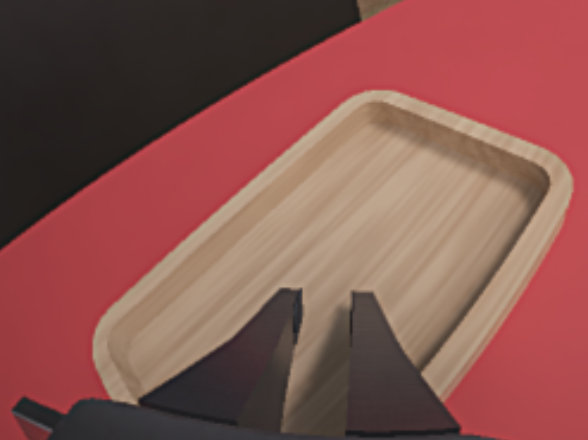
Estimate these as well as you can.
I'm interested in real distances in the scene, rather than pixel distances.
dist point <186, 8> to point <1, 91>?
Answer: 29.8 cm
What depth would a depth sensor at the camera report for point <1, 91>?
Answer: 45.6 cm
Say the depth of the tray located at <339, 231>.
Answer: 15.2 cm
From the camera, how far is point <72, 155>?
Answer: 57.0 cm
What's the distance between the tray located at <339, 231> and point <244, 127>?
Answer: 9.4 cm
Now find how far point <203, 265> is from point <10, 300>.
Answer: 13.5 cm
Check whether point <10, 300> lies at a greater depth than point <134, 93>. (yes/no)
Answer: No
How far is point <203, 265> from me, looking through this camera?
Answer: 16.0 cm
